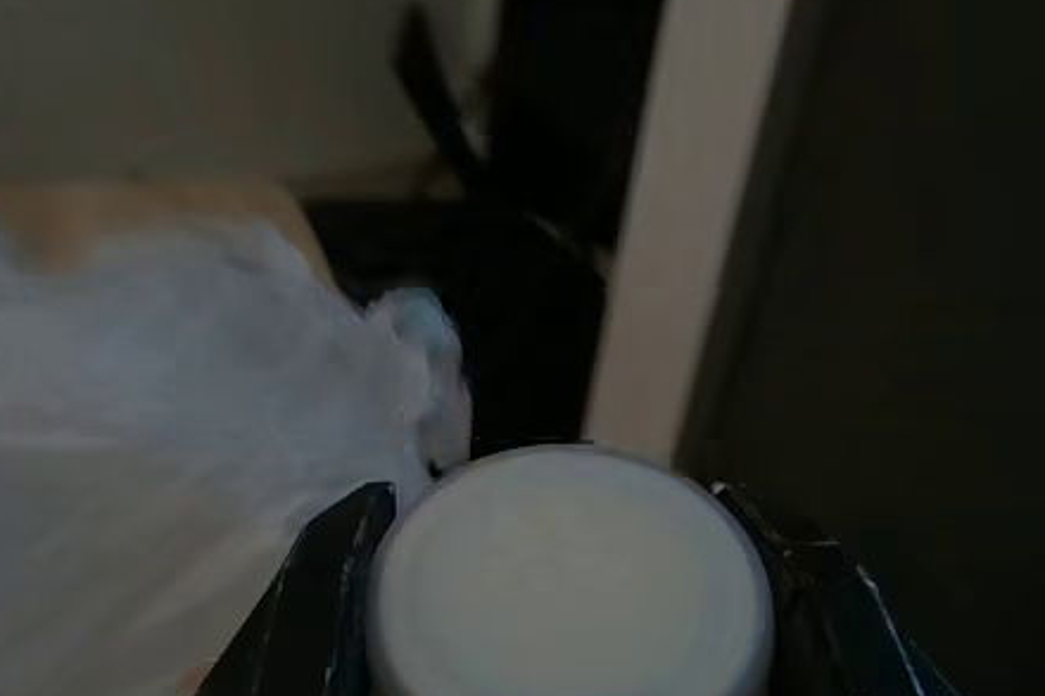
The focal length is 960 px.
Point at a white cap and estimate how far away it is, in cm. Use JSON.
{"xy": [571, 628], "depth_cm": 8.0}
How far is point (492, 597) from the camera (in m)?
0.083
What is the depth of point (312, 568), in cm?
8.7
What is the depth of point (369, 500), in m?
0.098
